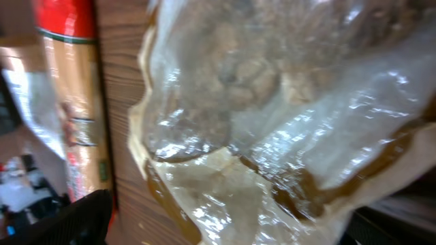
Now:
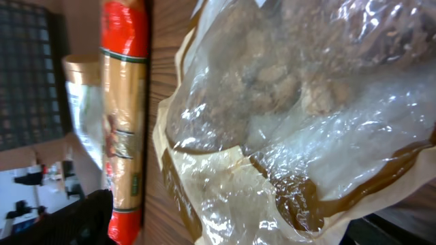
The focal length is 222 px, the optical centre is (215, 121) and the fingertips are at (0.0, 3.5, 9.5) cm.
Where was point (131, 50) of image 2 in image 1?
[75, 30]
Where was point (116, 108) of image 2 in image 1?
[69, 95]
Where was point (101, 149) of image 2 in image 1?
[60, 139]
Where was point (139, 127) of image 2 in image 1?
[99, 112]
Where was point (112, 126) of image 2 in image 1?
[67, 114]
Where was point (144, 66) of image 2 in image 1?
[93, 47]
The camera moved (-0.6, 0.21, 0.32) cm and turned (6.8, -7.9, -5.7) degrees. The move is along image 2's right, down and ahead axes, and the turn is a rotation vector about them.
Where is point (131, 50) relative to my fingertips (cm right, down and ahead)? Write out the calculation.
Same point in image 1: (75, 30)
Lens distortion: small
Without the rotation = (75, 30) rotated by (-6.8, 7.9, 5.7) degrees = (126, 54)
Parallax in x = 126 - 131 = -5 px, too small to triangulate
Estimated depth: about 19.9 cm
Right of the camera = (x - centre x) * depth / focal length = (131 - 215) * 19.9 / 222 = -7.5 cm
Down from the camera = (y - centre y) * depth / focal length = (50 - 121) * 19.9 / 222 = -6.4 cm
Offset = (right, down, depth) - fingertips = (-7.5, -6.4, 19.9) - (0.0, 3.5, 9.5) = (-7.5, -9.9, 10.4) cm
Between the fingers? no
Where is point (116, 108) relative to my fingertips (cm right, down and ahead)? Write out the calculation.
Same point in image 1: (69, 95)
Lens distortion: small
Without the rotation = (69, 95) rotated by (-6.8, 7.9, 5.7) degrees = (112, 111)
Parallax in x = 112 - 116 = -4 px, too small to triangulate
Estimated depth: about 22.3 cm
Right of the camera = (x - centre x) * depth / focal length = (116 - 215) * 22.3 / 222 = -9.9 cm
Down from the camera = (y - centre y) * depth / focal length = (108 - 121) * 22.3 / 222 = -1.3 cm
Offset = (right, down, depth) - fingertips = (-9.9, -1.3, 22.3) - (0.0, 3.5, 9.5) = (-9.9, -4.8, 12.8) cm
Between the fingers? no
